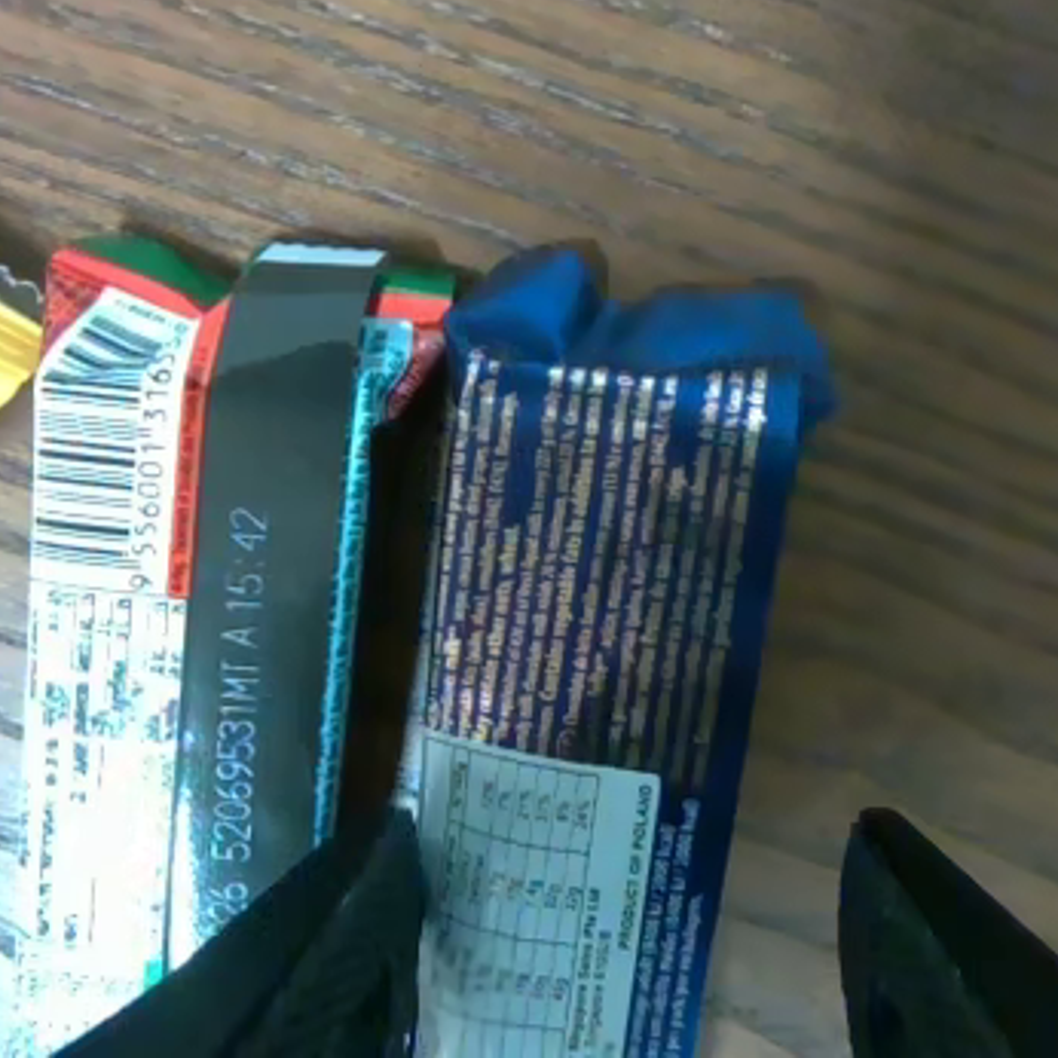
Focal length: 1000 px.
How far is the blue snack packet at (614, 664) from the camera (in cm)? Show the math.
Physical span ≈ 3.0 cm
Opposite edges: (421, 643), (755, 680)
Span in the image = √((755 − 421)² + (680 − 643)²) = 336 px
Depth = focal length × physical span ÷ span in the image = 1000 × 3.0 ÷ 336 = 8.9 cm
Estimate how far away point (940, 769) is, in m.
0.11
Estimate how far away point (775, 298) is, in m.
0.10
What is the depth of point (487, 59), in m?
0.10
